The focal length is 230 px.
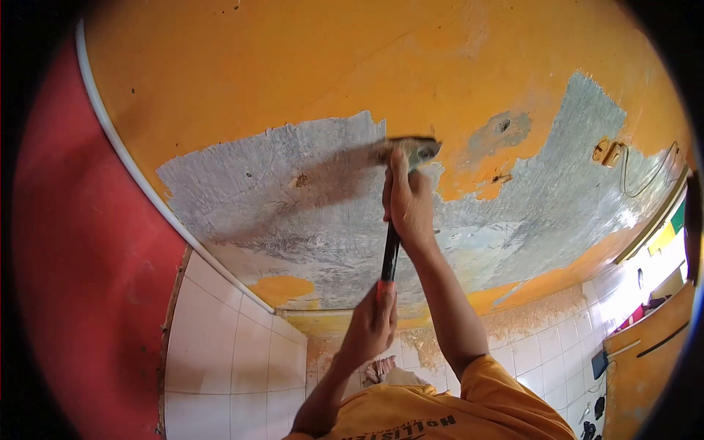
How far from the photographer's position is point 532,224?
511 millimetres

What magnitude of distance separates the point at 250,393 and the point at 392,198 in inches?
33.93

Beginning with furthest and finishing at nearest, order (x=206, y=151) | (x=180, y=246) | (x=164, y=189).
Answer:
1. (x=180, y=246)
2. (x=164, y=189)
3. (x=206, y=151)

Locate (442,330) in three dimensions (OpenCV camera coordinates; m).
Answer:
(0.138, 0.165, 0.321)

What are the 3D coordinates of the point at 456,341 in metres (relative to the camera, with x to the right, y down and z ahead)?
(0.161, 0.184, 0.308)

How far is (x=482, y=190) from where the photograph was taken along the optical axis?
0.396 m

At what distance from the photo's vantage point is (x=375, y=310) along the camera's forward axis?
0.300m

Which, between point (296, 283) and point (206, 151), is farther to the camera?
point (296, 283)

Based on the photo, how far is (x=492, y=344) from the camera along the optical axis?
1313 mm

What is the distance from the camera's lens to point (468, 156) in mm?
329

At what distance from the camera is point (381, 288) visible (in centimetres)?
30.7

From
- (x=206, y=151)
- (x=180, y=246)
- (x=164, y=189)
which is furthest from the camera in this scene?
(x=180, y=246)

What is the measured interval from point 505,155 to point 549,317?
1995 mm

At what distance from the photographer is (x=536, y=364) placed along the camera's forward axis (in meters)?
1.137

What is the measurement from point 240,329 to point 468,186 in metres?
0.812

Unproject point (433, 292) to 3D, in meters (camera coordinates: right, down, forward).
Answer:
(0.112, 0.093, 0.307)

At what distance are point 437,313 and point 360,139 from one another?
288mm

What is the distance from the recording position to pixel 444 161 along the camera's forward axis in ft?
1.113

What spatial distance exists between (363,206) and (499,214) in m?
0.333

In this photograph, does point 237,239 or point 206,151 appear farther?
point 237,239

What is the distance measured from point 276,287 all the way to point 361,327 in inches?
21.52

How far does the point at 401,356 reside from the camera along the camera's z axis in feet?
4.549
